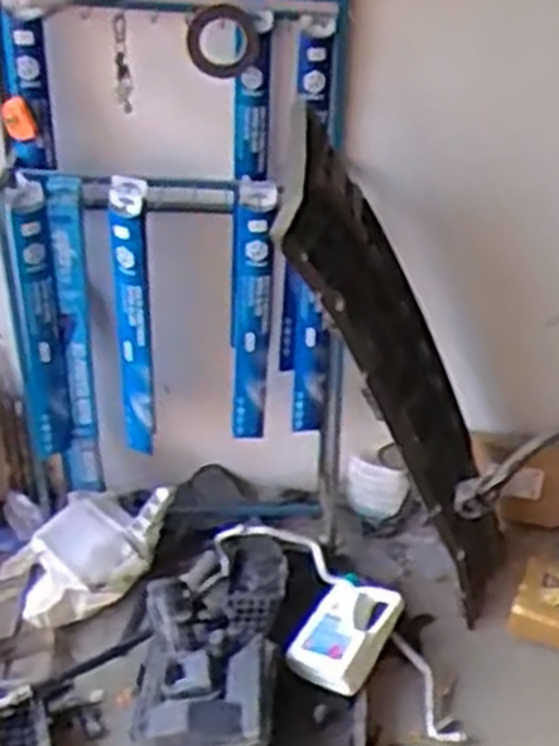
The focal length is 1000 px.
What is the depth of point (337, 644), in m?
1.860
